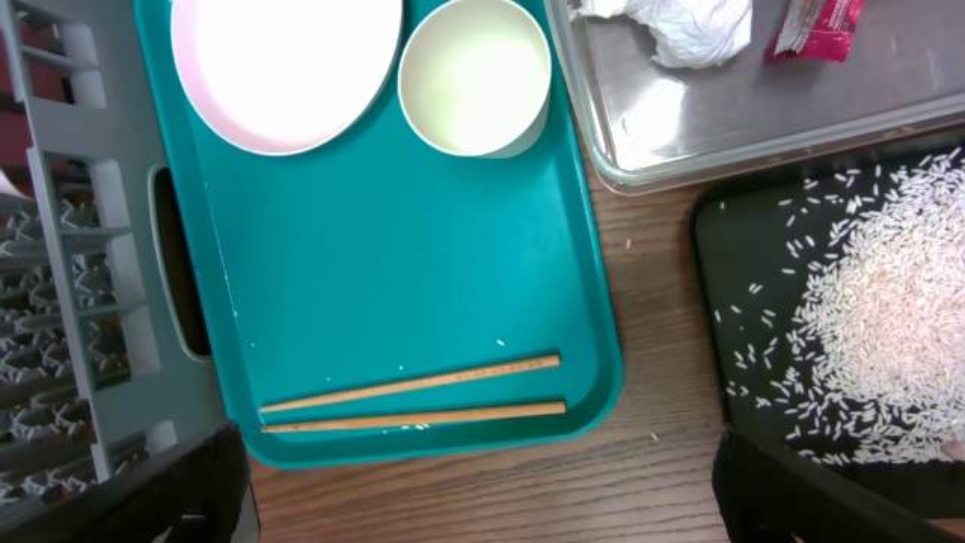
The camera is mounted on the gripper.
- nearer to end effector the pink plate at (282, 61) vs the white cup: The white cup.
- the red wrapper horizontal side vs hand: Right.
- the tissue left/right of gripper: Right.
- forward fingertip travel left to the tissue: 21 cm.
- the red wrapper distance along gripper axis: 18 cm.
